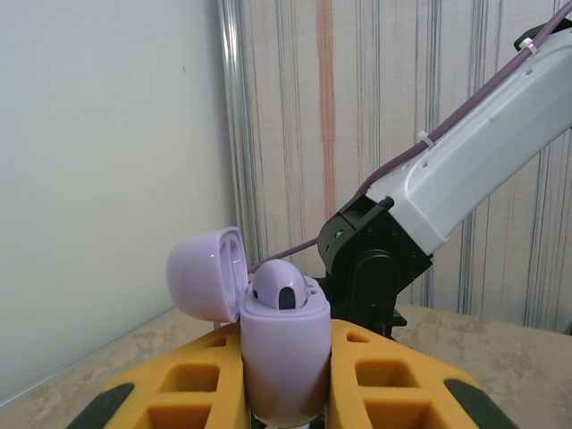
What's the camera's distance to the spot at pixel [470, 189]? (Unit: millimeters) Number only.
Answer:
249
Give an estimate of the distance between the purple case at [284, 352] and the spot at pixel [256, 347]. (Unit: millimeters) Number only.
Answer:
6
Which of the purple case at [284, 352] and the spot at pixel [71, 263] is at the front, depth-wise?
Answer:
purple case at [284, 352]
In this picture, how far from the camera is the spot at pixel [256, 347]? (Unit: millimeters) Number only.
Answer:
70
which is deeper the spot at pixel [255, 190] or the spot at pixel [540, 102]
Answer:
spot at pixel [255, 190]
Looking at this photo, what's the depth of the spot at pixel [111, 277]? (Unit: millimeters) Number only.
Answer:
722
